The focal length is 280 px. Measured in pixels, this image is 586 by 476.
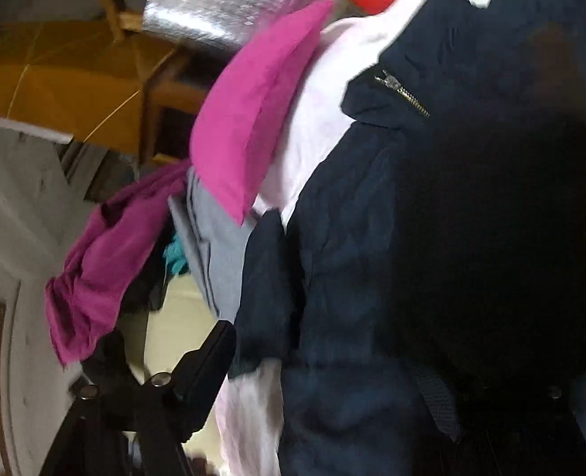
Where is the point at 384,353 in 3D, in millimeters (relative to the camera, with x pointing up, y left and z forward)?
(-90, -70, 191)

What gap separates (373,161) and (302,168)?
0.775 ft

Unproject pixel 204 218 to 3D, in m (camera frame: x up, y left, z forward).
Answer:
(0.053, 0.233, 0.698)

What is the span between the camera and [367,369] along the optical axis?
20.1 centimetres

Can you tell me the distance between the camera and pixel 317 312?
0.933 feet

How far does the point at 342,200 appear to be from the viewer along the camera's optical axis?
11.37 inches

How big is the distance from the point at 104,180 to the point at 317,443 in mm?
4851

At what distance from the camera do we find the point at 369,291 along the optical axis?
0.225m

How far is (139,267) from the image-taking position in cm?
67.1

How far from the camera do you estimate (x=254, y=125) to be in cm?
40.0

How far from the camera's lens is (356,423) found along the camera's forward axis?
18.7 cm

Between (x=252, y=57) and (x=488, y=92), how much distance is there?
1.324ft

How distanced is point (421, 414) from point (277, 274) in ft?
0.744

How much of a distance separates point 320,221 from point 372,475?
0.270 meters

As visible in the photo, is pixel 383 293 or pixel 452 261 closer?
pixel 452 261

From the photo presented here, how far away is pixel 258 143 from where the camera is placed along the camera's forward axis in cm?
42.5

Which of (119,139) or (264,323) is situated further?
(119,139)

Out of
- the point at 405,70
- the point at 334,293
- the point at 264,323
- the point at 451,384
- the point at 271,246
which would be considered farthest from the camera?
the point at 271,246

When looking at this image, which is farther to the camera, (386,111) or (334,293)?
(334,293)

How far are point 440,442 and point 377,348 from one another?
0.093 meters

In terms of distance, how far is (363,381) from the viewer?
201mm

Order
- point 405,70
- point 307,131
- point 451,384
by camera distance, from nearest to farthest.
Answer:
point 451,384 < point 405,70 < point 307,131

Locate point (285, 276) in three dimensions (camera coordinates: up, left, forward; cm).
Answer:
(-4.7, 0.9, 33.1)
